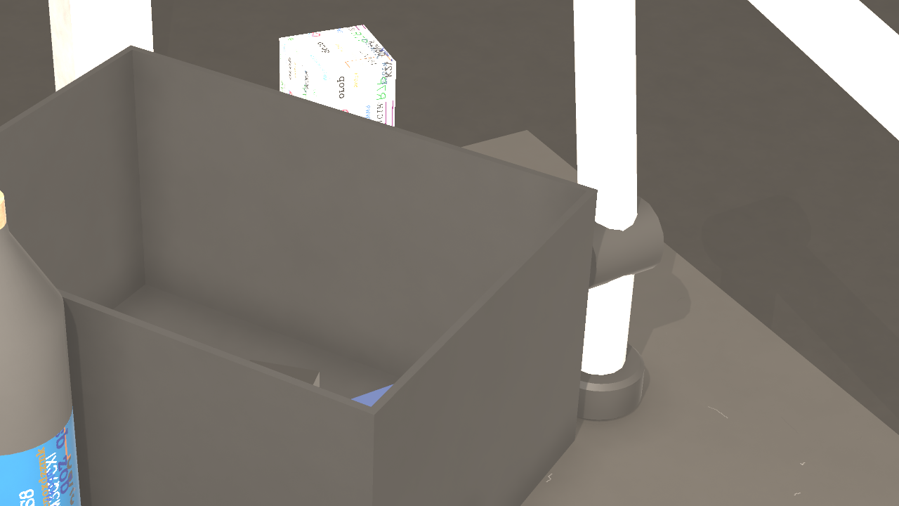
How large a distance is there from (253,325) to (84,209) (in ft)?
0.55

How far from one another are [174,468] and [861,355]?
6.426ft

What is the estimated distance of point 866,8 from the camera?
113.7 centimetres

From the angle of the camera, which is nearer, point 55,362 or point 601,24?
point 55,362

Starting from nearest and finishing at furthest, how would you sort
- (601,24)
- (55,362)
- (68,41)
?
(55,362) → (601,24) → (68,41)

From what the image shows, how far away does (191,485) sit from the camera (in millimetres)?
1242

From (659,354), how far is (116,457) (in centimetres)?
49.2

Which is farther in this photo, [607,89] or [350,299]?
[350,299]

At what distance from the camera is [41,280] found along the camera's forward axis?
1172mm

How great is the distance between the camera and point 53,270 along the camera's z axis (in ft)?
4.91

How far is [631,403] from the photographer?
149.3 centimetres

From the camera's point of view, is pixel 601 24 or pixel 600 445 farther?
pixel 600 445

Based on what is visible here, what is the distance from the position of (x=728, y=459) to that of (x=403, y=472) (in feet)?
1.17

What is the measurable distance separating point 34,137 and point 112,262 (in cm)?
17.1

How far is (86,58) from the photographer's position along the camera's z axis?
11.094 feet

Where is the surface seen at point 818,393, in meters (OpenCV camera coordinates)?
(0.290, 0.110, 1.532)

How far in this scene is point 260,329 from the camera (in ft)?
5.16

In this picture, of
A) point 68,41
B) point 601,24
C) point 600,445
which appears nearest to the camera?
point 601,24

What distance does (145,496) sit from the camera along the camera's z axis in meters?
1.27

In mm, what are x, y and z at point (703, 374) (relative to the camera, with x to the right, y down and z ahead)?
(201, 97, 1547)

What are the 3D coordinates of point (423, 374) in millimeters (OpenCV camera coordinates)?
(-15, 73, 1176)

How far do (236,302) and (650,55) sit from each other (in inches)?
94.02

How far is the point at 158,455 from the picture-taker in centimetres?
124.4
